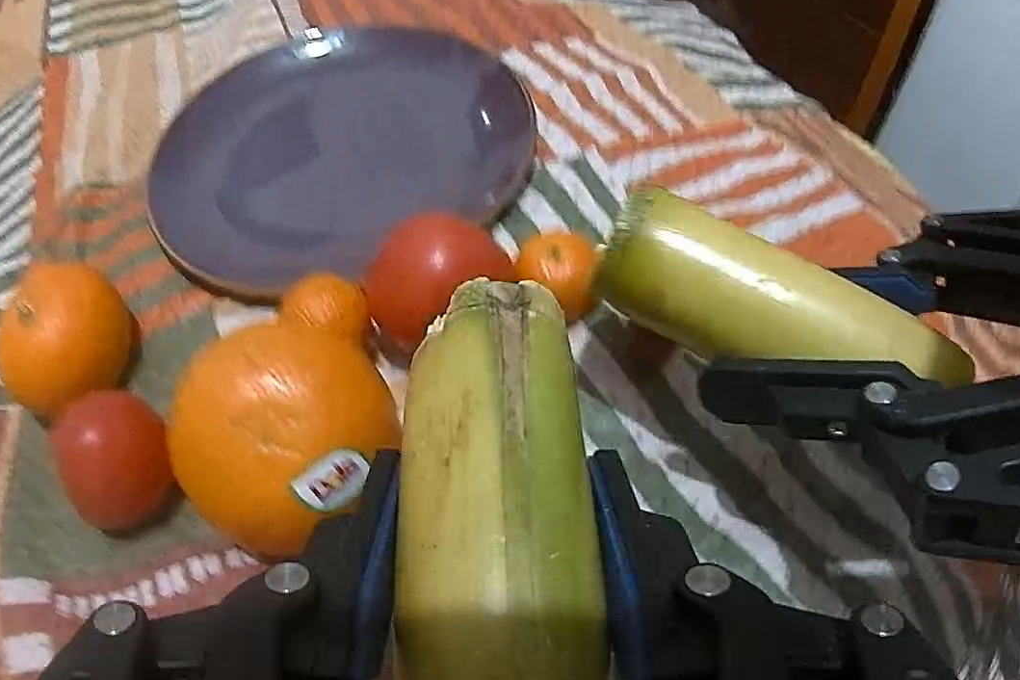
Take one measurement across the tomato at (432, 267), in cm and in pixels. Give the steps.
True size ≈ 4.5 cm
Endpoints: (370, 309), (486, 232)
Size in the image = √((486 − 370)² + (309 − 232)²) = 139 px
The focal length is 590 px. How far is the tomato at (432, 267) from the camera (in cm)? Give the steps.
Depth = focal length × true size / size in the image = 590 × 4.5 / 139 = 19.1 cm
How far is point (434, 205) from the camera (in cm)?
25.2
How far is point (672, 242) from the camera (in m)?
0.142
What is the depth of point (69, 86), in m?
0.325
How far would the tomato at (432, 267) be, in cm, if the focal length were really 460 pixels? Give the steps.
Depth = focal length × true size / size in the image = 460 × 4.5 / 139 = 14.9 cm
